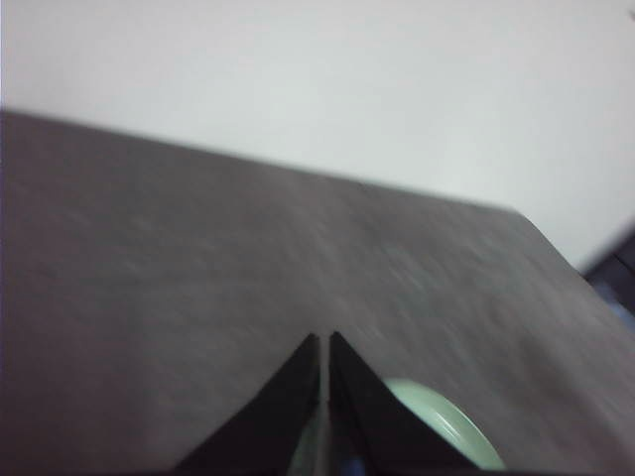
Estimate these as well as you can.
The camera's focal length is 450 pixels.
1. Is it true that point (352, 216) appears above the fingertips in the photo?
yes
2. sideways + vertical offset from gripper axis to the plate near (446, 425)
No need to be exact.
0.13 m to the right, 0.30 m down
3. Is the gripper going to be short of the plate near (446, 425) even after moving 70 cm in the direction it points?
no
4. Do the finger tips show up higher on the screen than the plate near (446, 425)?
yes
